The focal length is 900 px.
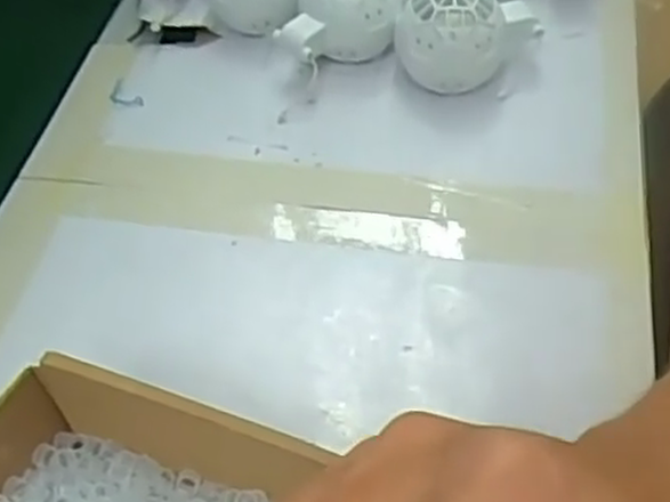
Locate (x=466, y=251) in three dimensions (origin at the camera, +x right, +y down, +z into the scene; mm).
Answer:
(66, 0, 448)

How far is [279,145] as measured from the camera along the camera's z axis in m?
0.503

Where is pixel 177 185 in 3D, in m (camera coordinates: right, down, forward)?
(-0.085, -0.035, 0.485)

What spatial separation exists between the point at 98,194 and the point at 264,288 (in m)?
0.111

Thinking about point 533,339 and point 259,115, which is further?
point 259,115

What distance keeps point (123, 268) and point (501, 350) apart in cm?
19.0

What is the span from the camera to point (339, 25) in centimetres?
51.8

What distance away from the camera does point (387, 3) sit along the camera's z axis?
0.515 meters

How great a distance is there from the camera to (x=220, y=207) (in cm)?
47.4

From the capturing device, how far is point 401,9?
0.524m

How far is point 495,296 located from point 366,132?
134mm

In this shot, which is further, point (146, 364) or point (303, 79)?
point (303, 79)

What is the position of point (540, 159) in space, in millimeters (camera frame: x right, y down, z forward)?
(121, -54, 525)

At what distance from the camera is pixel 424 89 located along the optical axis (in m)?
0.518

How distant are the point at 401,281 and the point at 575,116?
0.174 metres

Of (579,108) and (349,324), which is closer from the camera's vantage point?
(349,324)

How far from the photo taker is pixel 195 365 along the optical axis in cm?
41.0

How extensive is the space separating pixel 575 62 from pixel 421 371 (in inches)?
9.65

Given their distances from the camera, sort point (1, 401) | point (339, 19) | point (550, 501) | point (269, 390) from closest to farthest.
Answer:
point (550, 501)
point (1, 401)
point (269, 390)
point (339, 19)

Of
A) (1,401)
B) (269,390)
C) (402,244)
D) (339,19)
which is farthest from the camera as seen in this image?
(339,19)

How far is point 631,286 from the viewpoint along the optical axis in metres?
0.425

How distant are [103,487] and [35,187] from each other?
0.665 ft

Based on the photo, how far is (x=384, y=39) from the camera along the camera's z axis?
52.7 cm
